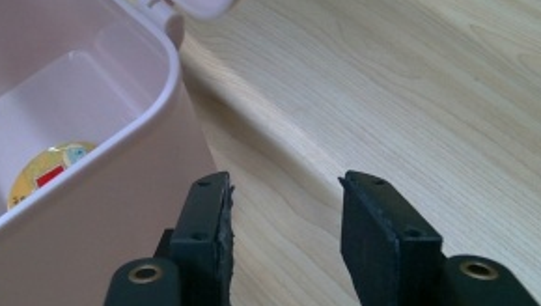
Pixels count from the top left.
Between point x=116, y=155 and point x=444, y=77, the one lying at greater depth is point x=444, y=77.
Taking depth into account, point x=444, y=77 and point x=273, y=140 are 12 centimetres apart.
distance from point x=353, y=81 to point x=357, y=264 is roughly 21 centimetres
